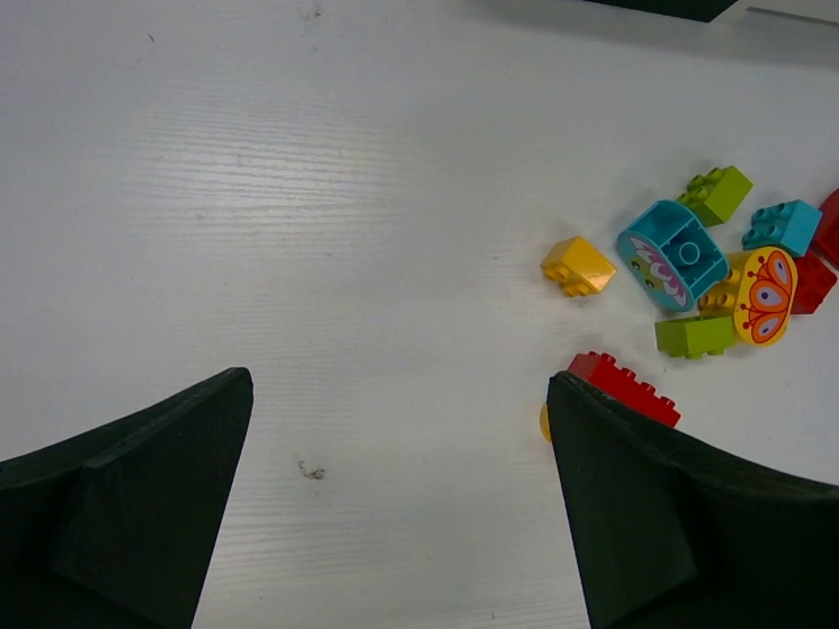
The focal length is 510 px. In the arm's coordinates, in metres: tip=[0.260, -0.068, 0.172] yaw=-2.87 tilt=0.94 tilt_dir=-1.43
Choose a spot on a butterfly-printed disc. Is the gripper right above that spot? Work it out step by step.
Butterfly-printed disc: pixel (766, 295)
Where the gripper would land: (358, 362)
Offset right in the image: about 0.247 m
Offset up in the image: about 0.043 m
Image right, in the arm's axes = (cos(yaw), sin(yaw)) = (cos(-2.87), sin(-2.87)) = (-0.963, -0.268)
Image up, in the arm's axes = (-sin(yaw), cos(yaw)) = (0.268, -0.963)
Move = offset right * image right + offset up * image up = 0.247 * (-0.963, -0.268) + 0.043 * (0.268, -0.963) = (-0.226, -0.108) m
Target = tip + move = (0.260, -0.068) + (-0.226, -0.108) = (0.034, -0.176) m
Distance to move = sqrt((-0.226)^2 + (-0.108)^2) = 0.250 m
Lined up (within 0.02 m)? 0.250 >= 0.02, so no
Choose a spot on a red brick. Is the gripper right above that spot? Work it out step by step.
Red brick: pixel (627, 387)
Where the gripper would land: (358, 362)
Offset right in the image: about 0.154 m
Offset up in the image: about -0.013 m
Image right, in the arm's axes = (cos(yaw), sin(yaw)) = (cos(-2.87), sin(-2.87)) = (-0.963, -0.268)
Image up, in the arm's axes = (-sin(yaw), cos(yaw)) = (0.268, -0.963)
Move = offset right * image right + offset up * image up = 0.154 * (-0.963, -0.268) + (-0.013) * (0.268, -0.963) = (-0.152, -0.029) m
Target = tip + move = (0.260, -0.068) + (-0.152, -0.029) = (0.108, -0.097) m
Distance to move = sqrt((-0.152)^2 + (-0.029)^2) = 0.155 m
Lined up (within 0.02 m)? 0.155 >= 0.02, so no
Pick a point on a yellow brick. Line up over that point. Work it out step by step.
Yellow brick: pixel (577, 265)
Where the gripper would land: (358, 362)
Offset right in the image: about 0.122 m
Offset up in the image: about 0.057 m
Image right, in the arm's axes = (cos(yaw), sin(yaw)) = (cos(-2.87), sin(-2.87)) = (-0.963, -0.268)
Image up, in the arm's axes = (-sin(yaw), cos(yaw)) = (0.268, -0.963)
Move = offset right * image right + offset up * image up = 0.122 * (-0.963, -0.268) + 0.057 * (0.268, -0.963) = (-0.102, -0.088) m
Target = tip + move = (0.260, -0.068) + (-0.102, -0.088) = (0.158, -0.156) m
Distance to move = sqrt((-0.102)^2 + (-0.088)^2) = 0.135 m
Lined up before the move (within 0.02 m)? 0.135 >= 0.02, so no
